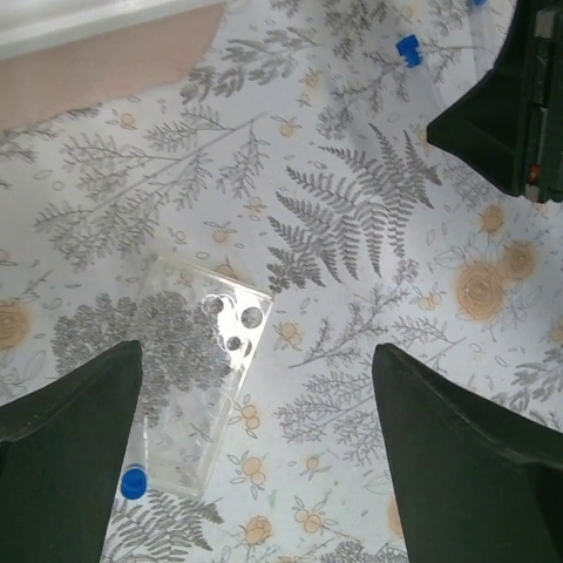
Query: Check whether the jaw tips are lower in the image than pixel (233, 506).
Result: no
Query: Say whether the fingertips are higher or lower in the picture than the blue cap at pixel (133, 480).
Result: higher
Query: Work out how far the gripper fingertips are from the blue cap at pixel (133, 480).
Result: 0.135 meters
